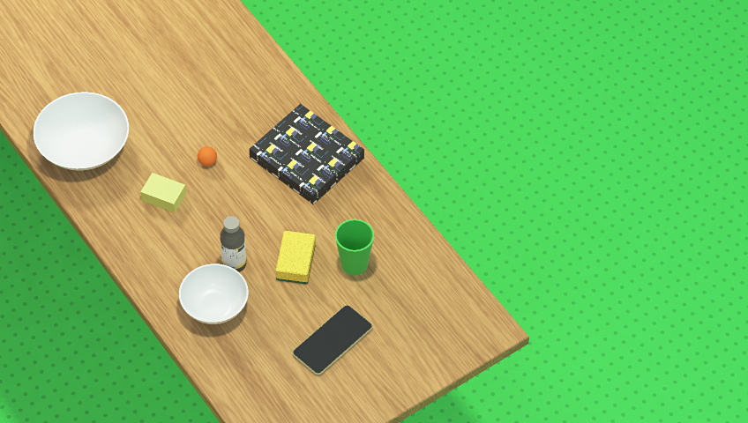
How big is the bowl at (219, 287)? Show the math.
Real size ≈ 12.2 cm
Endpoints: (191, 315), (236, 271)
Apparent size = √((236 - 191)² + (315 - 271)²) = 63 px
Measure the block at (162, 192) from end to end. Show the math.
Real size ≈ 8.1 cm
Endpoints: (145, 186), (182, 199)
Apparent size = √((182 - 145)² + (199 - 186)²) = 39 px
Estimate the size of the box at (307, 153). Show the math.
Real size ≈ 17.9 cm
Endpoints: (273, 128), (341, 178)
Apparent size = √((341 - 273)² + (178 - 128)²) = 84 px
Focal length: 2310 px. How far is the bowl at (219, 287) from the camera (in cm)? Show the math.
Depth = focal length × real size / apparent size = 2310 × 12.2 / 63 = 447.3 cm
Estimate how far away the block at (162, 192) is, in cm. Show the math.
Depth = focal length × real size / apparent size = 2310 × 8.1 / 39 = 479.8 cm
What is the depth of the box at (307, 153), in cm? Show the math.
Depth = focal length × real size / apparent size = 2310 × 17.9 / 84 = 492.2 cm
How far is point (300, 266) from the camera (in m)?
4.454
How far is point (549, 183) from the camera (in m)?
5.612
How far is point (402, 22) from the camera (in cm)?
589.6
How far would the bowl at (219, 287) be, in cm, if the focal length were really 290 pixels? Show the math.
Depth = focal length × real size / apparent size = 290 × 12.2 / 63 = 56.2 cm
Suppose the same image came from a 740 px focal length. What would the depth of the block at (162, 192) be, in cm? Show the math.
Depth = focal length × real size / apparent size = 740 × 8.1 / 39 = 153.7 cm
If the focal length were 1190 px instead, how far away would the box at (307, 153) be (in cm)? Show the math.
Depth = focal length × real size / apparent size = 1190 × 17.9 / 84 = 253.6 cm
